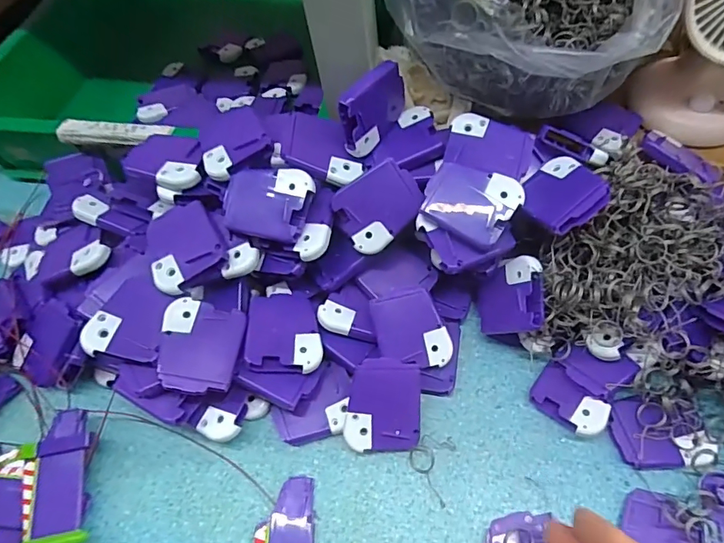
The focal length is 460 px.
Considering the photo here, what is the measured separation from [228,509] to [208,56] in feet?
1.617

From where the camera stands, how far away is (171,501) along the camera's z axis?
32.9 centimetres

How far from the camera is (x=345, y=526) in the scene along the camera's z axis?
1.008ft

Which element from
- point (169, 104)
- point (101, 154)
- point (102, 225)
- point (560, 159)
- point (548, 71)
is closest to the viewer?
point (548, 71)

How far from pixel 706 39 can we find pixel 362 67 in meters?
0.240

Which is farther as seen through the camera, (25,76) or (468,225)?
(25,76)

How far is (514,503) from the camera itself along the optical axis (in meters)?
0.300

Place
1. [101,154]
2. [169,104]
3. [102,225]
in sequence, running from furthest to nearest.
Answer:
[169,104] → [101,154] → [102,225]

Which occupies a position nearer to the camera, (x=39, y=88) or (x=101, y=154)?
(x=101, y=154)

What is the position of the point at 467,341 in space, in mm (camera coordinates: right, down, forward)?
(85, 56, 362)

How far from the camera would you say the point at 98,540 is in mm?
323

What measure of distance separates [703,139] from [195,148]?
405 mm

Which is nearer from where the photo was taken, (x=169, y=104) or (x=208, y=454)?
(x=208, y=454)

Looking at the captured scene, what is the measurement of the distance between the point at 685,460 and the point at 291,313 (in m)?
0.291

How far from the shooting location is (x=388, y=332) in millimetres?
335

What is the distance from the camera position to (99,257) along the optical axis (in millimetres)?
385

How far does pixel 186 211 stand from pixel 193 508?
0.682ft

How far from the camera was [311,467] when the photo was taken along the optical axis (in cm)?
32.8

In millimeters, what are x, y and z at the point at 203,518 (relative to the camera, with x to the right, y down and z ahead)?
(-106, 167, 322)

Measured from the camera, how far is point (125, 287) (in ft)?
1.116

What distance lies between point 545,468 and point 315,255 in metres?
0.219

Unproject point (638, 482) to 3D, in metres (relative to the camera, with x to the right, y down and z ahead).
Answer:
(0.187, 0.143, 0.296)

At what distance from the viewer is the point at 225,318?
33.0cm
